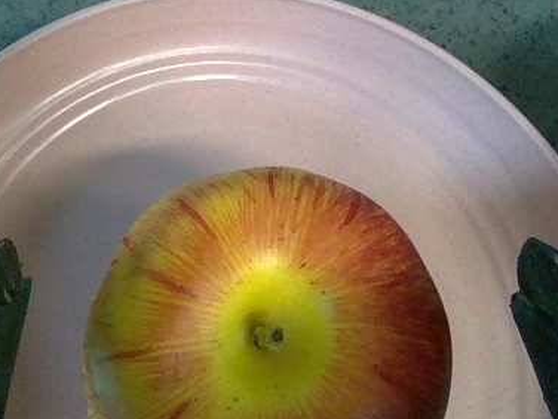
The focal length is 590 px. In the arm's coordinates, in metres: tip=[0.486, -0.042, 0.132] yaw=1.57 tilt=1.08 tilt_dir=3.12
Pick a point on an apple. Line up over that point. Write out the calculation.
Apple: pixel (266, 330)
Spot straight below the gripper: (253, 257)
Offset right in the image ≈ 0.001 m
Offset up in the image ≈ -0.013 m
Image right, in the arm's axes = (cos(yaw), sin(yaw)) = (cos(1.57), sin(1.57)) = (0.001, 1.000)
Image up, in the arm's axes = (-sin(yaw), cos(yaw)) = (-1.000, 0.001)
Move = offset right × image right + offset up × image up = 0.001 × (0.001, 1.000) + (-0.013) × (-1.000, 0.001) = (0.013, 0.001) m
New position = tip + move = (0.486, -0.042) + (0.013, 0.001) = (0.499, -0.041) m
Distance to move = √(0.013² + 0.001²) = 0.013 m
Already lined up (within 0.02 m)? 0.013 < 0.02, so yes
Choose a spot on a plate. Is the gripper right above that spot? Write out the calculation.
Plate: pixel (221, 78)
Spot straight below the gripper: (253, 257)
Offset right in the image ≈ -0.001 m
Offset up in the image ≈ 0.078 m
Image right, in the arm's axes = (cos(yaw), sin(yaw)) = (cos(1.57), sin(1.57)) = (0.001, 1.000)
Image up, in the arm's axes = (-sin(yaw), cos(yaw)) = (-1.000, 0.001)
Move = offset right × image right + offset up × image up = -0.001 × (0.001, 1.000) + 0.078 × (-1.000, 0.001) = (-0.078, -0.001) m
New position = tip + move = (0.486, -0.042) + (-0.078, -0.001) = (0.408, -0.043) m
Distance to move = √((-0.078)² + (-0.001)²) = 0.078 m
Lined up (within 0.02 m)? 0.078 ≥ 0.02, so no
